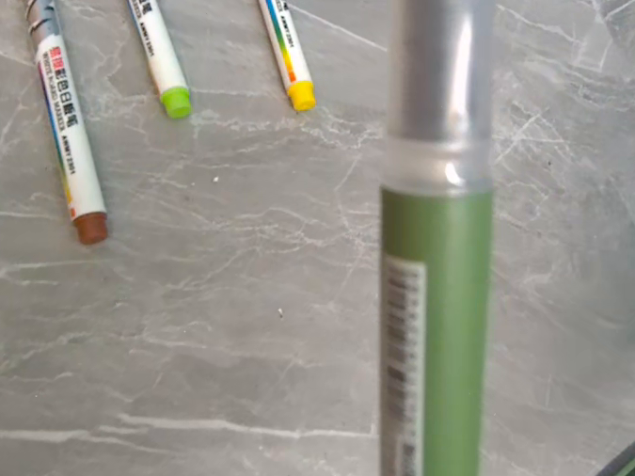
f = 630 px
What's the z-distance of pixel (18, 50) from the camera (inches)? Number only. 9.7
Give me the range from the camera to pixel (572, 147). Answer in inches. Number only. 10.4
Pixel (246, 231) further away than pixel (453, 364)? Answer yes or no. yes
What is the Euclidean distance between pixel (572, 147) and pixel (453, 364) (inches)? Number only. 9.1
